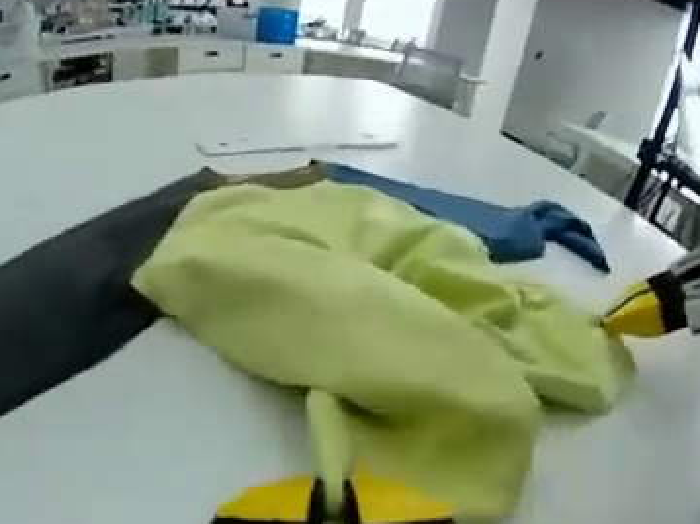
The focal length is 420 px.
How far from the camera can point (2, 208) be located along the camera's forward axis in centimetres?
28.7

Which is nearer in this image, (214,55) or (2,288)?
(2,288)

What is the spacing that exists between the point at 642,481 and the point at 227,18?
3133 millimetres

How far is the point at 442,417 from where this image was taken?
147mm

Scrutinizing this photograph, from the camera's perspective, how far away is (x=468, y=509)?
13.6cm

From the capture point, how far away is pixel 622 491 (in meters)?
0.175

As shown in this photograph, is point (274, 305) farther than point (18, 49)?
No

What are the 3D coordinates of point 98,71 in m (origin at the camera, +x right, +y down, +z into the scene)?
(-2.737, -2.225, 3.641)

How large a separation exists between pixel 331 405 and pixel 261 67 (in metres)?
2.494

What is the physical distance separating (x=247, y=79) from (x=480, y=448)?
982 mm

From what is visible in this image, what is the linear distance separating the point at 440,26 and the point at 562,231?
15.234ft

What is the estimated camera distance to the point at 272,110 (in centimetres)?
67.0

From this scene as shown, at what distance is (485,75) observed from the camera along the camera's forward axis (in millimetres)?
3942

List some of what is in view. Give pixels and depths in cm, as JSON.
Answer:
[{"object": "thin pale strip", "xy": [298, 147], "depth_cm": 51.7}, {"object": "crumpled yellow garment", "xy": [370, 325], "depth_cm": 18.0}, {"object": "broad white tabletop", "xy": [18, 198], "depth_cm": 30.7}]

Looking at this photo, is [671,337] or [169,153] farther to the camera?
[169,153]

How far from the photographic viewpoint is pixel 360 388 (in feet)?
0.514

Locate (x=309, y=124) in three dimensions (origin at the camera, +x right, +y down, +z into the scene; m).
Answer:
(-0.061, -0.218, 0.625)

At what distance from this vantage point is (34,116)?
21.16 inches
